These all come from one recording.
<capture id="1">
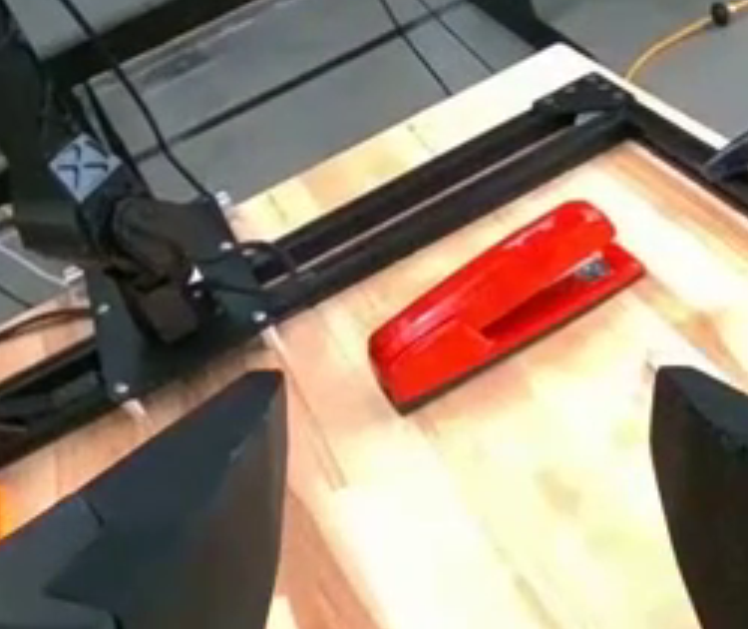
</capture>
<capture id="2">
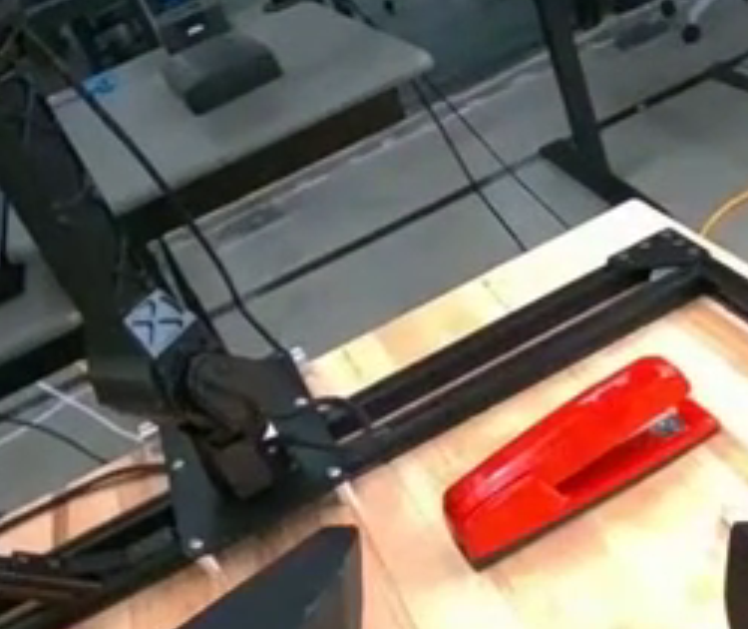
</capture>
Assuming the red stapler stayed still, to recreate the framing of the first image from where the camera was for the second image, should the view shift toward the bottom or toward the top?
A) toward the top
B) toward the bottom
B
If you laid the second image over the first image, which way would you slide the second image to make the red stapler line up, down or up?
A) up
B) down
A
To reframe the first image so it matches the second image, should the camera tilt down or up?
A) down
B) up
B
